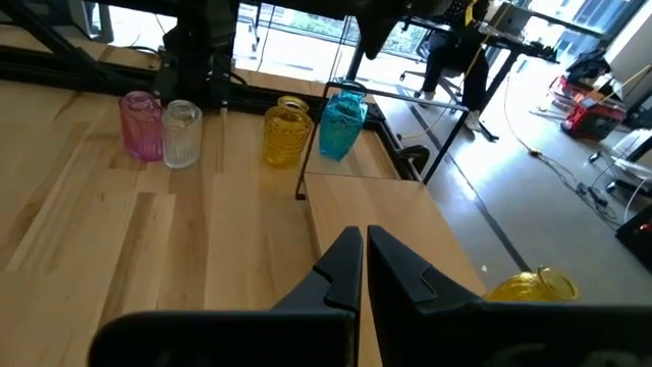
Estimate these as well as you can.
Question: Were this image turned on its side counterclockwise, would the yellow vase at (288,122) be shown below or above the pink vase at (141,112)?
a) below b) above
Answer: b

Question: From the camera's view, to catch the yellow vase at (288,122) before it topples sideways into the pink vase at (141,112), put the support on its left or right side?
a) right b) left
Answer: b

